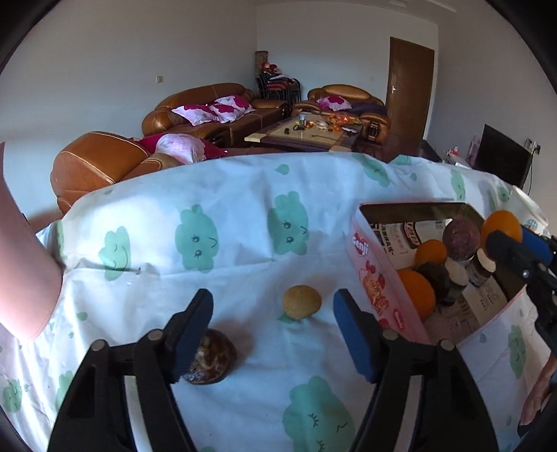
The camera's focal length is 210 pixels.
Q: Report the depth value at the orange at (418, 288). In mm, please.
A: 126
Q: Does the yellow-green fruit measure wider than 70 millimeters across?
A: no
Q: Give the depth of the yellow-green fruit relative to the camera. In mm, please.
A: 147
Q: How far is it from the orange at (418, 288) over to the yellow-green fruit at (300, 300), in mm?
A: 89
